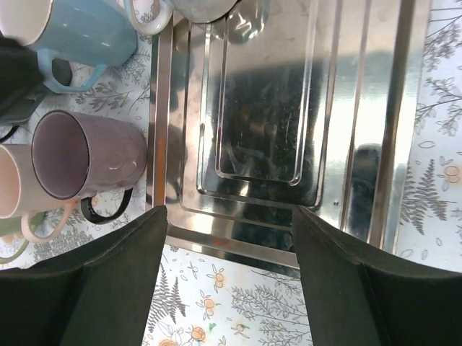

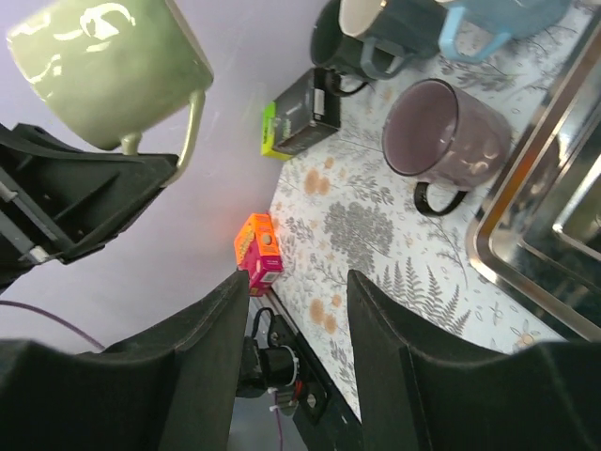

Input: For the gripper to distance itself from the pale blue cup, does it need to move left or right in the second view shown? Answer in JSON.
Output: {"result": "left"}
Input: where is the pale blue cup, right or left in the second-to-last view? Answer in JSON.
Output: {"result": "left"}
